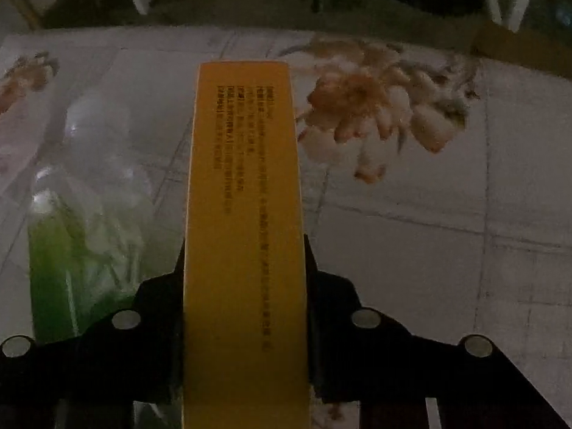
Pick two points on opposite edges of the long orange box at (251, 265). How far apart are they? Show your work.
True size ≈ 2.8 cm
Edges: (184, 269), (304, 263)
Apparent size = sqrt((304 - 184)^2 + (269 - 263)^2) = 120 px
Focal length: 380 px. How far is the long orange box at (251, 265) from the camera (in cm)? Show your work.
Depth = focal length * true size / apparent size = 380 * 2.8 / 120 = 8.9 cm
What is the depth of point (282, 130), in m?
0.102
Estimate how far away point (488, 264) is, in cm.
14.8
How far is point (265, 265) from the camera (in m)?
0.085
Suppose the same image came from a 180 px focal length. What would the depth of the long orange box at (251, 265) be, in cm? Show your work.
Depth = focal length * true size / apparent size = 180 * 2.8 / 120 = 4.2 cm
